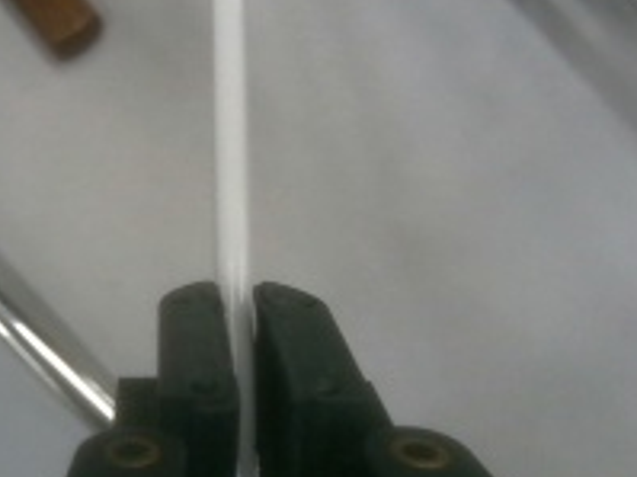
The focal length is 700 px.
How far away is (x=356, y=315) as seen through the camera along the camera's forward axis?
0.588 feet

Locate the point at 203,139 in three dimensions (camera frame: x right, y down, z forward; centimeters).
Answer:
(-3.1, -2.6, 18.4)

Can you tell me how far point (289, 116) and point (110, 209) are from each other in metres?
0.053

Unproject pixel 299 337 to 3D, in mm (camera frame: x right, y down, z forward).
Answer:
(-2, 12, 83)

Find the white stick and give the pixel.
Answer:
(232,113)

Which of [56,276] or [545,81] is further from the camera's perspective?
[545,81]

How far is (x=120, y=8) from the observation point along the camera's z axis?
0.189 metres

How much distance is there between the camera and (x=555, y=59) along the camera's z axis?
19.7cm

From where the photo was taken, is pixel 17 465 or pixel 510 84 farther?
pixel 510 84

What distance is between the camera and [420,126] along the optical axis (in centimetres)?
19.0

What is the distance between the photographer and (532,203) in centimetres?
18.9

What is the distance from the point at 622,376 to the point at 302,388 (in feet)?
0.440

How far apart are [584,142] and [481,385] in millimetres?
67

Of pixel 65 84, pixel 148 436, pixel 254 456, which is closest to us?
pixel 148 436

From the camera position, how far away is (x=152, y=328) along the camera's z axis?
6.82 inches

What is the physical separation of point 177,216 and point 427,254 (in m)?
0.064

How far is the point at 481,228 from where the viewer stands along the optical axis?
18.7 centimetres

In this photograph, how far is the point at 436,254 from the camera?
18.4 cm
